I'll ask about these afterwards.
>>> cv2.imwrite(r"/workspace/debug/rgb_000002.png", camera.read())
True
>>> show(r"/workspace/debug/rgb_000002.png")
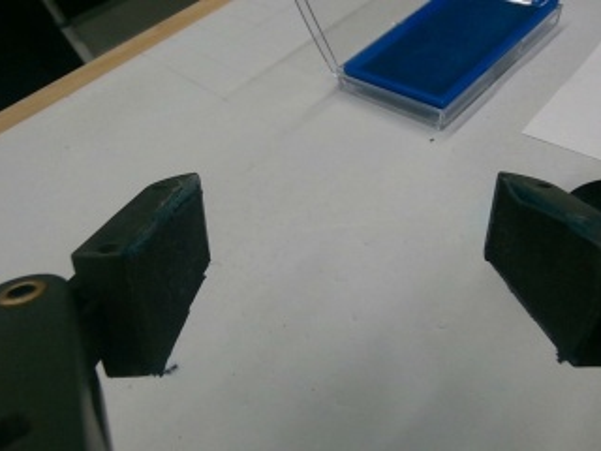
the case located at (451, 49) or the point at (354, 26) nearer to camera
The case located at (451, 49).

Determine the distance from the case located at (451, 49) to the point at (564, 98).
~77 millimeters.

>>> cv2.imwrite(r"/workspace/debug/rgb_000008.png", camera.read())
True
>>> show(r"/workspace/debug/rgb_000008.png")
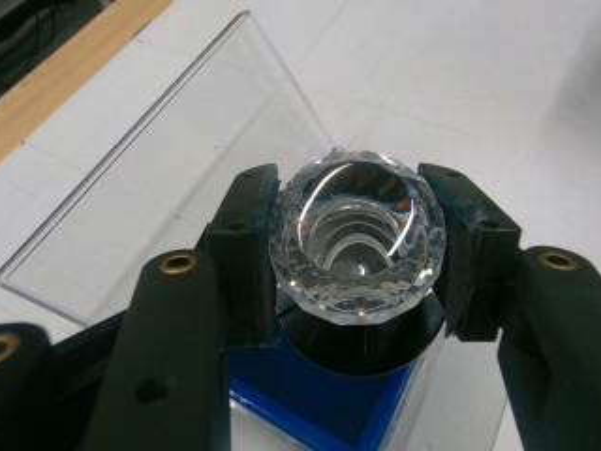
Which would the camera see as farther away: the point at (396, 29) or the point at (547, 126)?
The point at (396, 29).

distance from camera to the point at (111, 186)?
~151 millimeters.

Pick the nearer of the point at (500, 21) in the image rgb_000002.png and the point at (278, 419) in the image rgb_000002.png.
The point at (278, 419) in the image rgb_000002.png.

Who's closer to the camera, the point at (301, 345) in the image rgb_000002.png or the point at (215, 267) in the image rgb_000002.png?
The point at (301, 345) in the image rgb_000002.png.

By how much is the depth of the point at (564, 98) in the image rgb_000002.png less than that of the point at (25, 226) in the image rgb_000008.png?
35 millimeters.

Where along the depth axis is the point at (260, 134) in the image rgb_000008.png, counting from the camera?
~217 millimeters.

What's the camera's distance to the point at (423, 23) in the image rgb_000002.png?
~287 millimeters.

